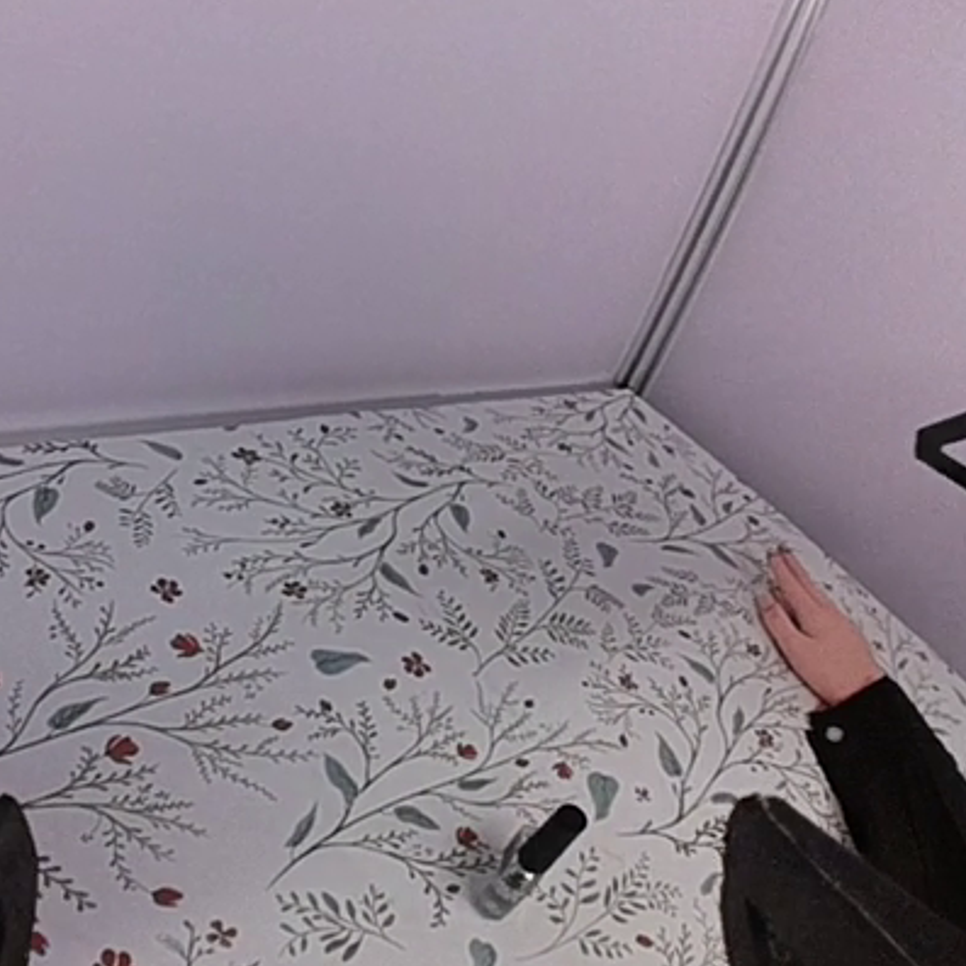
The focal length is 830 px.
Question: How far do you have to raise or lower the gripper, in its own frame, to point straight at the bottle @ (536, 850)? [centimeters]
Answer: The TCP, moving up or down in the gripper's own frame to center on the bottle @ (536, 850), needs to go 20.4 cm down.

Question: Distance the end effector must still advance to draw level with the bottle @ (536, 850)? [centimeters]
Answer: In the gripper's forward direction, the gap from the tips to the bottle @ (536, 850) measures 14.7 cm.

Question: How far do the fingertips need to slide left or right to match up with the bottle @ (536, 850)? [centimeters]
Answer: With respect to the gripper tips, the lateral displacement of the bottle @ (536, 850) is 6.7 cm right.

